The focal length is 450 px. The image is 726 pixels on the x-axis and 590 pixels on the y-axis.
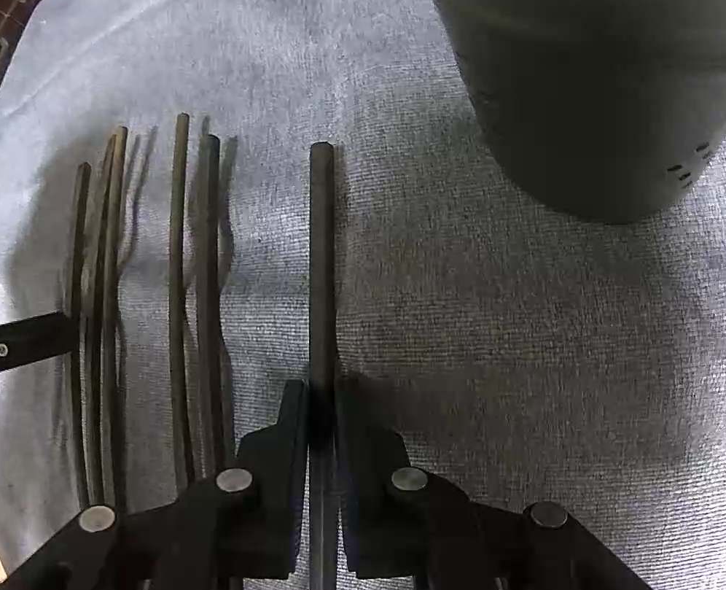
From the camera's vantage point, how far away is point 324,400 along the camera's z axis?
5.01 inches

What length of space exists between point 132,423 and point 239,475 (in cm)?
11.0

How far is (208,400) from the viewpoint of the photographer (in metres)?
0.14

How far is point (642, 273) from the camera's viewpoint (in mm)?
102

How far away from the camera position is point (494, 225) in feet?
0.39

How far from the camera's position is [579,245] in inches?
4.32

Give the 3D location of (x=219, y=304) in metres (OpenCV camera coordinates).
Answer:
(-0.050, 0.004, 0.151)

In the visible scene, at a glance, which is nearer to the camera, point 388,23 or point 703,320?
point 703,320

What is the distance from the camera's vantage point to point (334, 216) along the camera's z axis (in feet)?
0.46

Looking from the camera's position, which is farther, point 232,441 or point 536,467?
point 232,441

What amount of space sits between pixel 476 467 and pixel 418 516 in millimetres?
44

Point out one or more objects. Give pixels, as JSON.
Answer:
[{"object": "utensil holder", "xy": [604, 1]}]

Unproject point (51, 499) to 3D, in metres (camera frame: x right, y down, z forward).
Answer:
(-0.163, 0.113, 0.179)

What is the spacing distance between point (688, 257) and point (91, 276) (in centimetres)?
22.7

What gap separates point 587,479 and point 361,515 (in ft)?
0.21

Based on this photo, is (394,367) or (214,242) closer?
(394,367)

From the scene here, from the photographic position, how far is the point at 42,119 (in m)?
0.25

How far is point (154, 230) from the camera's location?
17.3 centimetres
